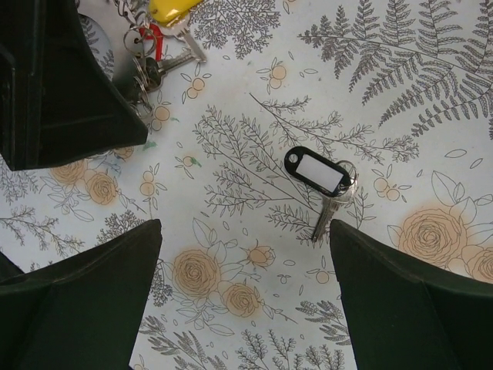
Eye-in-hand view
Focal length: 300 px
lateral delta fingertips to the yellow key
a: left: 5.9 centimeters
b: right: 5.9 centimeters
a: left: 5.9 centimeters
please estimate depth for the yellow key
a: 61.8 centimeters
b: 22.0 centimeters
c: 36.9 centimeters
b: 22.0 centimeters
